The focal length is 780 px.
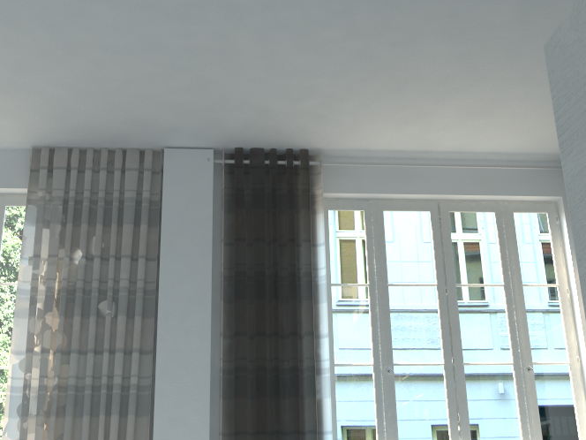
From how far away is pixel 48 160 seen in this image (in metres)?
5.87

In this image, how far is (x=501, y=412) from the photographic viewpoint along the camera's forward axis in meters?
5.76

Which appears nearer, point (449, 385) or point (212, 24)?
point (212, 24)

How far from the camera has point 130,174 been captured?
19.3 ft

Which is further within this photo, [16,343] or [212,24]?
[16,343]

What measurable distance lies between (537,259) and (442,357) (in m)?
1.14

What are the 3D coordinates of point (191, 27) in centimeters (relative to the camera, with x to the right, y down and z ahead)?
(-58, -110, 447)

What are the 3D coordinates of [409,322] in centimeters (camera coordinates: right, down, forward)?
(88, 77, 592)

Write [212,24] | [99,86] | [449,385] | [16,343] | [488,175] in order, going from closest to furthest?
[212,24]
[99,86]
[16,343]
[449,385]
[488,175]

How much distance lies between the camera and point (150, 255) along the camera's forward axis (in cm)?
575

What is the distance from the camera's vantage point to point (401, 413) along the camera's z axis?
5684 mm

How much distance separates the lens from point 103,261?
5703 millimetres

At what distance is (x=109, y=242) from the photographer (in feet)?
18.9

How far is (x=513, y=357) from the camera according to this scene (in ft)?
19.4

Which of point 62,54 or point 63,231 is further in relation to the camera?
point 63,231

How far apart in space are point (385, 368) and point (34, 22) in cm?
336

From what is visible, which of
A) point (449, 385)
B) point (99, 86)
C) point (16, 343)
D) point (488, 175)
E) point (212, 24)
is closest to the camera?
point (212, 24)

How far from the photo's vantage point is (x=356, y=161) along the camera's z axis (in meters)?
6.21

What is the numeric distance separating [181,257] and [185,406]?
41.5 inches

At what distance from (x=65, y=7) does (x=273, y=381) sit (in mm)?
2799

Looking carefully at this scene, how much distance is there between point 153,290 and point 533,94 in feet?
9.83

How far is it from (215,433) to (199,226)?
147 cm

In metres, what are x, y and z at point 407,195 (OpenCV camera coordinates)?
(0.90, -0.19, 6.19)
